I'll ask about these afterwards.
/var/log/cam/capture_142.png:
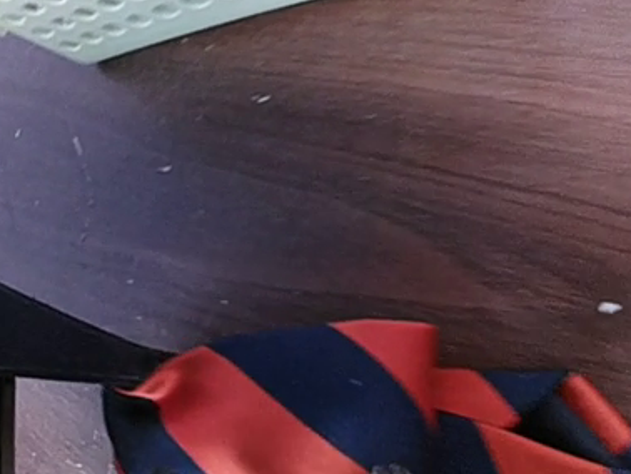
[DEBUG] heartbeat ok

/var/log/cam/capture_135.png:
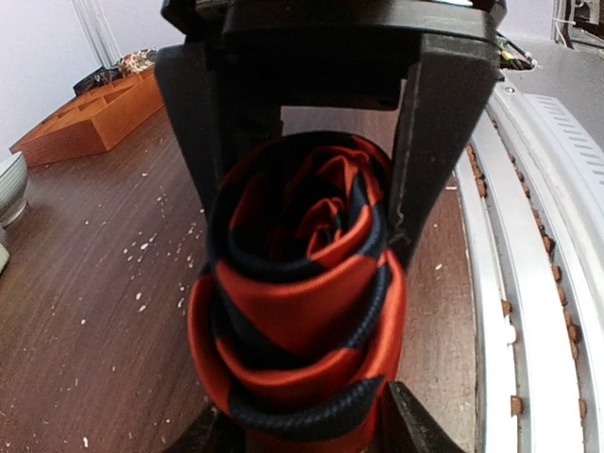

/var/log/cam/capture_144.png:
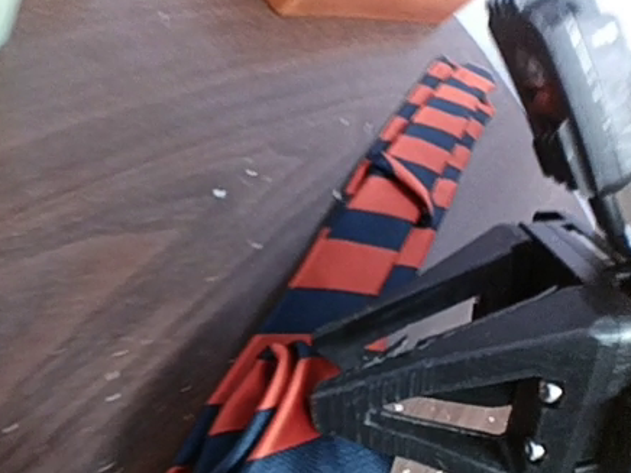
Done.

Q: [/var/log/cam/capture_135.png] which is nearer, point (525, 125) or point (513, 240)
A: point (513, 240)
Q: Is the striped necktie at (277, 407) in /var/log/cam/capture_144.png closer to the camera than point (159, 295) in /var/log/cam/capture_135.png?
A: yes
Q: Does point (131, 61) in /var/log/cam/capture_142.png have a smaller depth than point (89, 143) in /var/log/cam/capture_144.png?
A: no
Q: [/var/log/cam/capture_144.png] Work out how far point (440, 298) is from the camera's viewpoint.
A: 14.6 centimeters
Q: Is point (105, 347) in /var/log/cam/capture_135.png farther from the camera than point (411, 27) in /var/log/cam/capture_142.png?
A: no
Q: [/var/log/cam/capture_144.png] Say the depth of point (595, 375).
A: 9.9 centimeters
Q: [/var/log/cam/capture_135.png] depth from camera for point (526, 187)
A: 16.0 centimeters
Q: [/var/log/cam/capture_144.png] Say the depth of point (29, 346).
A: 12.2 centimeters
